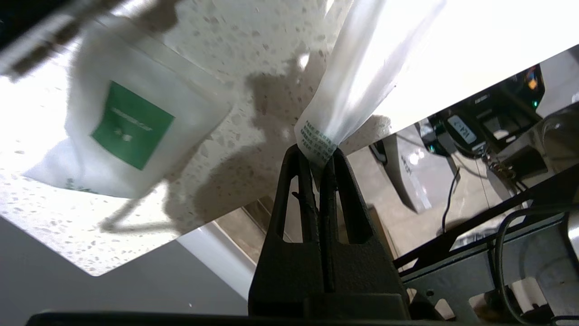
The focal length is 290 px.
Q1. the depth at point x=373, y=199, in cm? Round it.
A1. roughly 131 cm

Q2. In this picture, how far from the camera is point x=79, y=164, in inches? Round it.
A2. roughly 5 in

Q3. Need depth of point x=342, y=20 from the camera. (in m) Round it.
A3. roughly 0.13 m

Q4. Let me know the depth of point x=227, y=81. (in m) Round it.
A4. roughly 0.14 m

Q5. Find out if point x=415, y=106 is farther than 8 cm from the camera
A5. yes

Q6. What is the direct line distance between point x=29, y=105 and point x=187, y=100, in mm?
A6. roughly 85 mm

